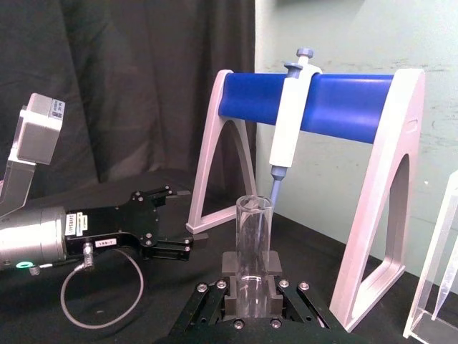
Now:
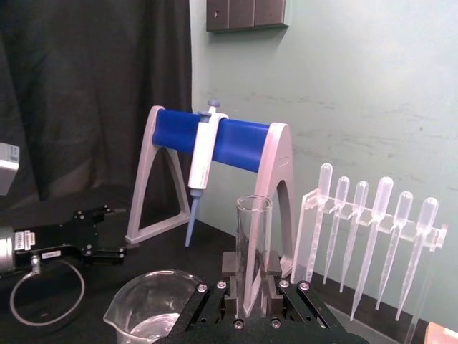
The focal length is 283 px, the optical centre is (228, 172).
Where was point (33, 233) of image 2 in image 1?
[85, 216]
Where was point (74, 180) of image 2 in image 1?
[131, 163]
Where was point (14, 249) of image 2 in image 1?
[65, 233]
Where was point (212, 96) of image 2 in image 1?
[278, 69]
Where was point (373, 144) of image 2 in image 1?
out of view
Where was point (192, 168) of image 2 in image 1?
[275, 139]
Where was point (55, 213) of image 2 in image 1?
[113, 196]
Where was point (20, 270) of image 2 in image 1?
[72, 258]
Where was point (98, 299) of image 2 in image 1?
[158, 297]
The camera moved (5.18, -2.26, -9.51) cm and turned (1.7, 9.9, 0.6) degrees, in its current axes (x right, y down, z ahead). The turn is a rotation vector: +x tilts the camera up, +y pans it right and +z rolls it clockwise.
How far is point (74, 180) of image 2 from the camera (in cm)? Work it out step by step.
In image 1: (131, 163)
Lens distortion: small
Without the rotation = (131, 163) rotated by (-1.7, -9.9, -0.6) degrees = (72, 172)
Disparity in y = 172 - 180 = -8 px, too small to triangulate
Depth by eye ~ 81.0 cm
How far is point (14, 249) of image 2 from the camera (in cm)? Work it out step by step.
In image 1: (65, 233)
Lens distortion: small
Without the rotation = (65, 233) rotated by (-1.7, -9.9, -0.6) degrees = (-9, 253)
Disparity in x = -9 - 14 = -23 px
Pixels from centre = -9 - 228 = -237 px
Depth = (focal length * move right - pixels from centre * move ahead) / disparity = (283 * 5.18 - (-237) * (-9.51)) / (-23) = (1465.94 - 2253.87) / (-23) = -787.93 / (-23) = 34.3 cm
